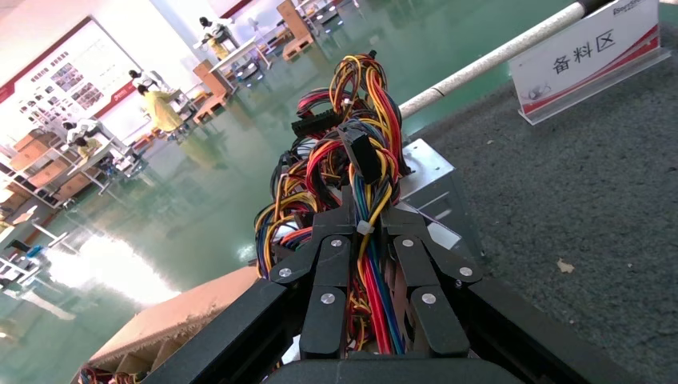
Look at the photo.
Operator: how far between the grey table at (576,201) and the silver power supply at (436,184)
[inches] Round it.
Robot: 7
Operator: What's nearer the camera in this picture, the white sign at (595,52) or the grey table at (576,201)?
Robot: grey table
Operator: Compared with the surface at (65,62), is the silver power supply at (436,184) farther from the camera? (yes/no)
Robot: no
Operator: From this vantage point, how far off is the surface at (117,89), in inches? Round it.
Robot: 276
